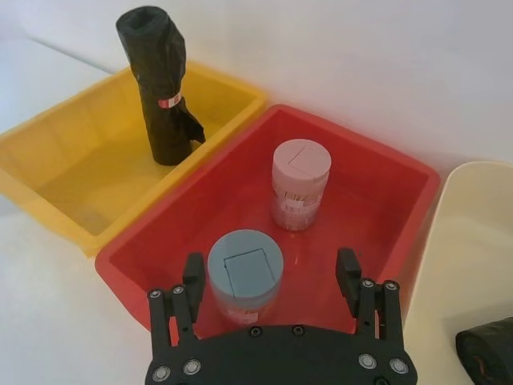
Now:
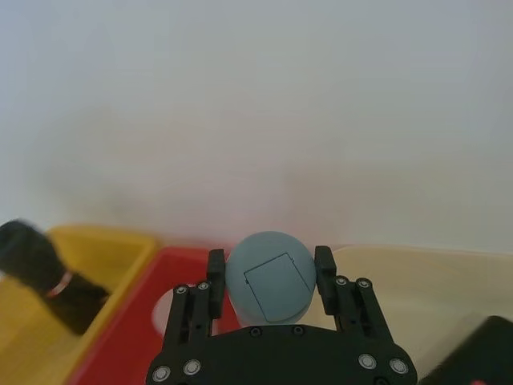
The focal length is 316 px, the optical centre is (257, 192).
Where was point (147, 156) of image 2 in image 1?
out of view
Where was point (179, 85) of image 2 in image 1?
out of view
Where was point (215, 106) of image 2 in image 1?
out of view
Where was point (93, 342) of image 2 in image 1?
[201, 164]
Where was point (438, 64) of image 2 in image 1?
out of view
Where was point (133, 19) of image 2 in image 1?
out of view
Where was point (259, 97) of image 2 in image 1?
out of view
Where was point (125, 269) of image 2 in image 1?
[217, 121]
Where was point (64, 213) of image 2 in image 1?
hidden
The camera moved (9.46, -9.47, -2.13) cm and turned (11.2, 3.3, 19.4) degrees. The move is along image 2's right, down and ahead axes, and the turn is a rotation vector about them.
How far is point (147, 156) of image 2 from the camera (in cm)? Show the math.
Same point in image 1: out of view, so can't triangulate
Estimated depth ≈ 32.7 cm
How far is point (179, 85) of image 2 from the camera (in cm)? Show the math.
Same point in image 1: out of view, so can't triangulate
Estimated depth ≈ 25.9 cm
